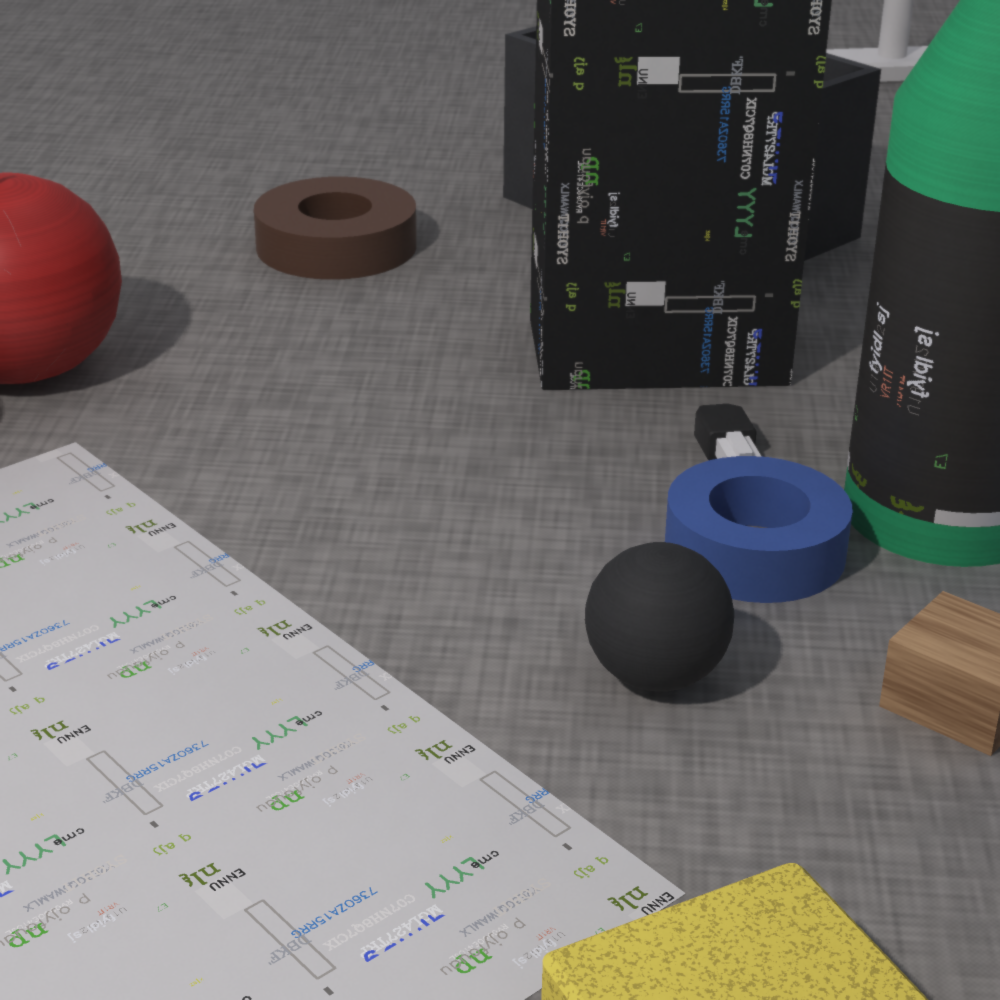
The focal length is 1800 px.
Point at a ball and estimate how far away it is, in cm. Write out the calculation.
Pixel: (659, 616)
Endpoints: (585, 616), (733, 616)
Size in the image = 733 - 585 = 148 px
Actual size ~ 4.1 cm
Depth = focal length * actual size / size in the image = 1800 * 4.1 / 148 = 49.9 cm
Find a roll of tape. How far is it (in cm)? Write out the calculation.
Pixel: (762, 503)
Endpoints: (666, 521), (848, 536)
Size in the image = sqrt((848 - 666)**2 + (536 - 521)**2) = 183 px
Actual size ~ 5.6 cm
Depth = focal length * actual size / size in the image = 1800 * 5.6 / 183 = 55.1 cm
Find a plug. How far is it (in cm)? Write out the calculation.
Pixel: (724, 431)
Endpoints: (694, 433), (755, 429)
Size in the image = sqrt((755 - 694)**2 + (433 - 429)**2) = 61 px
Actual size ~ 2.2 cm
Depth = focal length * actual size / size in the image = 1800 * 2.2 / 61 = 64.9 cm
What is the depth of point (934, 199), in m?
0.52
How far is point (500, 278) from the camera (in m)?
0.76
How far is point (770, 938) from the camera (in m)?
0.39
